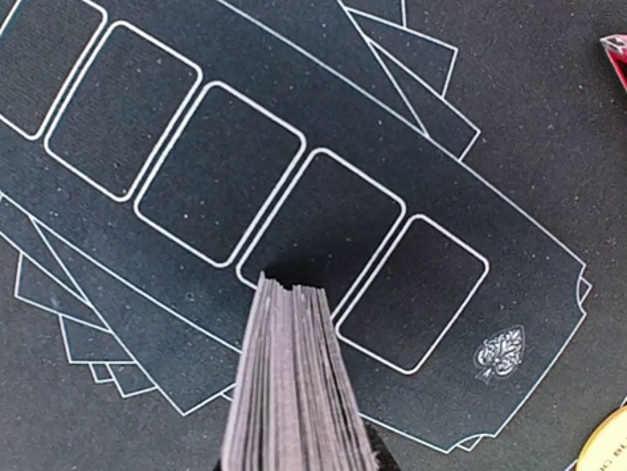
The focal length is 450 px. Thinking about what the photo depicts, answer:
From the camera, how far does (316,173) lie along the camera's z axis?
5.03 inches

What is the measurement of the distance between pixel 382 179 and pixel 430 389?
75mm

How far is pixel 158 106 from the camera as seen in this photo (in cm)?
11.9

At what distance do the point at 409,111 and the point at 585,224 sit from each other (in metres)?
0.077

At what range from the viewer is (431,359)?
0.144 meters

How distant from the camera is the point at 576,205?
0.138 m

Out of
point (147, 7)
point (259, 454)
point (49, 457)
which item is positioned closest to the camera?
point (259, 454)

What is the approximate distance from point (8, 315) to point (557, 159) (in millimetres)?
193

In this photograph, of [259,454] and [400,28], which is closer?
[259,454]

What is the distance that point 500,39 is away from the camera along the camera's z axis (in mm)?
124

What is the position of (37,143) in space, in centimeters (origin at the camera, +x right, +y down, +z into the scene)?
(-8.4, -2.7, 11.7)

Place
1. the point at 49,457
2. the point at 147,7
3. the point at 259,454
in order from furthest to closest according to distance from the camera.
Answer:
the point at 49,457 → the point at 147,7 → the point at 259,454

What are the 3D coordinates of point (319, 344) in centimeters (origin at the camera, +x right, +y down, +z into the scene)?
(0.2, 2.7, 10.8)

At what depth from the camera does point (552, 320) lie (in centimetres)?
14.6

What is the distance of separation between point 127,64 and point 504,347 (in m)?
0.154

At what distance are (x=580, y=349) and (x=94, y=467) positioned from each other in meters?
0.191

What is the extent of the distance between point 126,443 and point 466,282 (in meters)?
0.130

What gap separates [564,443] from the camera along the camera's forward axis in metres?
0.161

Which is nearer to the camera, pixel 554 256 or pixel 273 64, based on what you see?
pixel 273 64

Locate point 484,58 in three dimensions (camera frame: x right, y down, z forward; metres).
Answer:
(0.054, -0.054, 0.125)

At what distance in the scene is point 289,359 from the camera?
10.0 cm

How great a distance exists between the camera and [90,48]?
113mm
